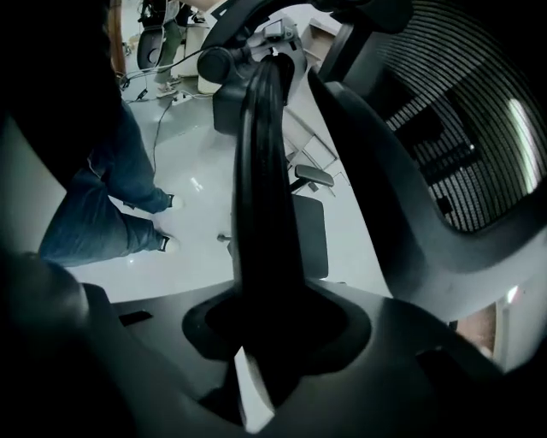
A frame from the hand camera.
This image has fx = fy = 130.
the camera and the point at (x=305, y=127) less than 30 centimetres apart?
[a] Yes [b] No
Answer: b
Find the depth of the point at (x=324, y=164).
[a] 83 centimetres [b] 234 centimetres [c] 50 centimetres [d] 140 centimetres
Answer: a
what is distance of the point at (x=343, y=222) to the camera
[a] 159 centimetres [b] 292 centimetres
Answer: a
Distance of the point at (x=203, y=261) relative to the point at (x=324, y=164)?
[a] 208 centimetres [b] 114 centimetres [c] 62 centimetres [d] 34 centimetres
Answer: b
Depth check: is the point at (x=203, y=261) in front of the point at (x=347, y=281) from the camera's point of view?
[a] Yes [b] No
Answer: a
